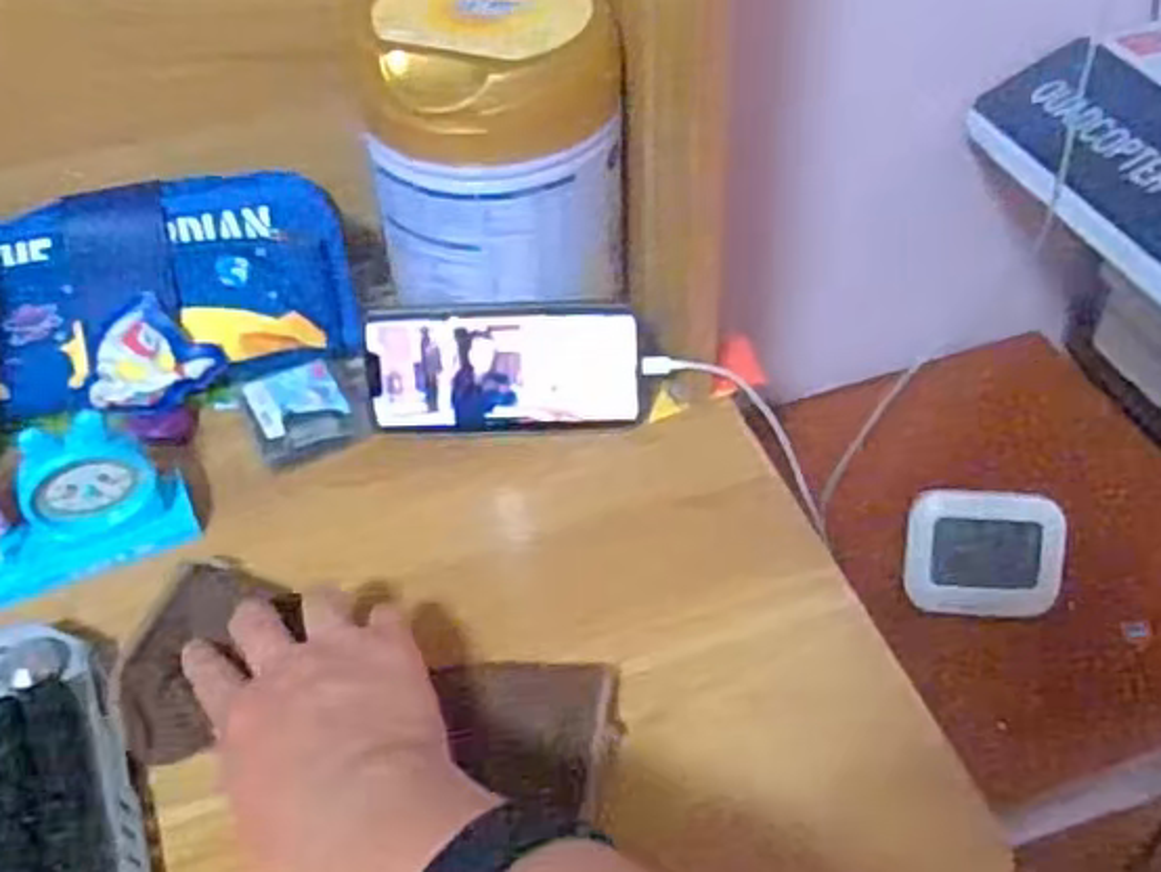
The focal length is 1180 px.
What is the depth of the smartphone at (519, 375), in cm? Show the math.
Edges: (369, 372), (640, 365)
Physical size parallel to the image plane: about 14.4 cm
Size in the image = sqrt((640 - 369)^2 + (372 - 365)^2) = 271 px
Distance from the camera = focal length * physical size / size in the image = 1180 * 14.4 / 271 = 62.7 cm
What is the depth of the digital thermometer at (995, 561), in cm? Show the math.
Edges: (903, 554), (1066, 553)
Physical size parallel to the image plane: about 11.7 cm
Size in the image = sqrt((1066 - 903)^2 + (554 - 553)^2) = 163 px
Distance from the camera = focal length * physical size / size in the image = 1180 * 11.7 / 163 = 84.7 cm
